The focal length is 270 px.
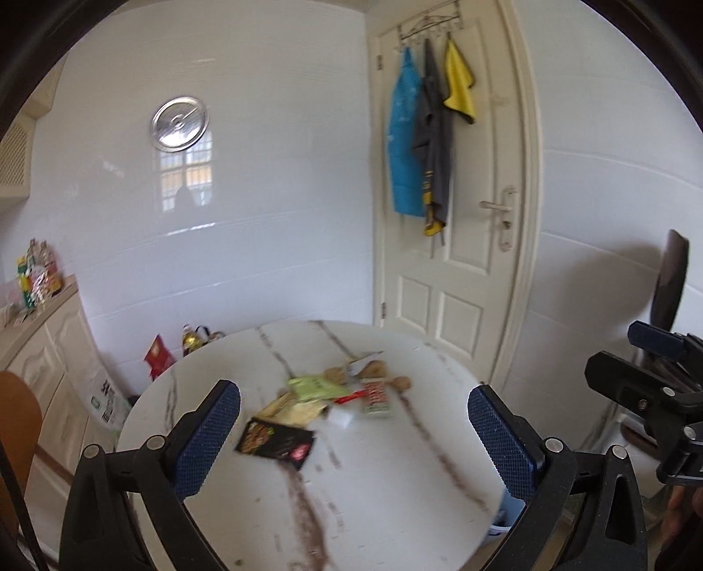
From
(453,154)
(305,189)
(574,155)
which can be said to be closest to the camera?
(574,155)

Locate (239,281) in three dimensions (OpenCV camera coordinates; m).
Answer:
(-0.572, -0.116, 1.290)

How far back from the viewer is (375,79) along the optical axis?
125.3 centimetres

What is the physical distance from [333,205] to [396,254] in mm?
439

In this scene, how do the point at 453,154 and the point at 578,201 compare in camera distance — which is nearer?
the point at 578,201

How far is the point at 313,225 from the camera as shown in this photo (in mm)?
1433

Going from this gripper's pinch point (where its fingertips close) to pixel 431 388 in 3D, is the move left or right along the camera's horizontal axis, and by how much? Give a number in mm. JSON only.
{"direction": "right", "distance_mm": 107}

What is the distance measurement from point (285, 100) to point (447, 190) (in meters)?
0.92

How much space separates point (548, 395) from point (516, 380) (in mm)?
166

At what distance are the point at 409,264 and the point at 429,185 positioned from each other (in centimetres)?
48.3

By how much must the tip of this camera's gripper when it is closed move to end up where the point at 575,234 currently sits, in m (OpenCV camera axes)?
(0.727, -0.270, 0.573)

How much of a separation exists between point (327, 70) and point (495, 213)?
1.18m

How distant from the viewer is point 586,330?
0.73m

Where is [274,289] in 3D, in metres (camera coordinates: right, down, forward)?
(-0.421, -0.082, 1.414)

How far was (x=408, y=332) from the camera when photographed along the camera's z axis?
1.59 m

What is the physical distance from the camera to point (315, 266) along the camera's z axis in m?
1.51

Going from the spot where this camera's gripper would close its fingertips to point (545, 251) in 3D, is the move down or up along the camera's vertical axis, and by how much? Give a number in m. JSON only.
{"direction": "up", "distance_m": 0.226}

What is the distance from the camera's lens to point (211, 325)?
126.3 cm

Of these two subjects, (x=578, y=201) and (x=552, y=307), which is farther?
(x=552, y=307)

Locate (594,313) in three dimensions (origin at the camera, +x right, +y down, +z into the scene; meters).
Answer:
(0.803, 0.029, 0.699)

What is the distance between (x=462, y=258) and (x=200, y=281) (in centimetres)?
119.8

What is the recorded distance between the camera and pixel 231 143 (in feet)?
3.46

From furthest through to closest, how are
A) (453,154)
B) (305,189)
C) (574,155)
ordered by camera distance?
(305,189)
(453,154)
(574,155)

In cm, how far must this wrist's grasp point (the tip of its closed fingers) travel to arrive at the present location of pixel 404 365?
32.3

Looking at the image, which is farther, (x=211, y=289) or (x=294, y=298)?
(x=294, y=298)

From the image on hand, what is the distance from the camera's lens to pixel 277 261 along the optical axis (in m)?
1.38

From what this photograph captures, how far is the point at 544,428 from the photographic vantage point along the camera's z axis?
0.92 metres
